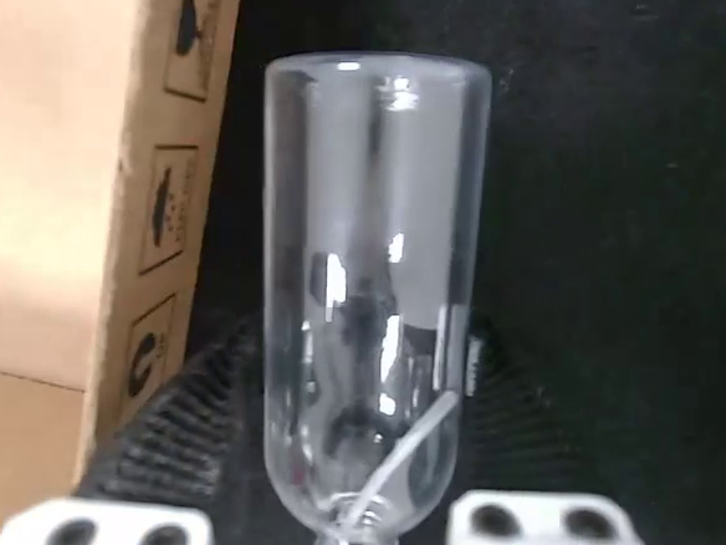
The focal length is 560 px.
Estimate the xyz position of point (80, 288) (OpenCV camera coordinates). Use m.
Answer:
(-0.070, 0.004, 0.140)

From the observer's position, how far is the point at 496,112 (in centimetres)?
12.7

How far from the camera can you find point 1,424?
0.415ft

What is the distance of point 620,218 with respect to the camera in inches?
5.14

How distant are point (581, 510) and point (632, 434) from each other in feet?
0.238

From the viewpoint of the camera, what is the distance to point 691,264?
0.132 m

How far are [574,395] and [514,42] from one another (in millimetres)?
84

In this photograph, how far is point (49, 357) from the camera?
0.473ft

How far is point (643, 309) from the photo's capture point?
0.135m

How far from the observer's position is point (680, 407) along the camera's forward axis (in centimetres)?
13.9

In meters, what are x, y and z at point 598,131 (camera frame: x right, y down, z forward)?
(0.052, -0.031, 0.127)

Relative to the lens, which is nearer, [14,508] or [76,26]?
[14,508]

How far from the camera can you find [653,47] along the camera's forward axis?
0.123 m

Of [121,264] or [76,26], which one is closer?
[121,264]

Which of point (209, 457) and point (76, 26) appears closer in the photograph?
point (209, 457)

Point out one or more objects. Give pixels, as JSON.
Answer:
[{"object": "clear bottle", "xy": [366, 254]}]

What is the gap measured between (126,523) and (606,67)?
125mm

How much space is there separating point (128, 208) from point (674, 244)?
116mm
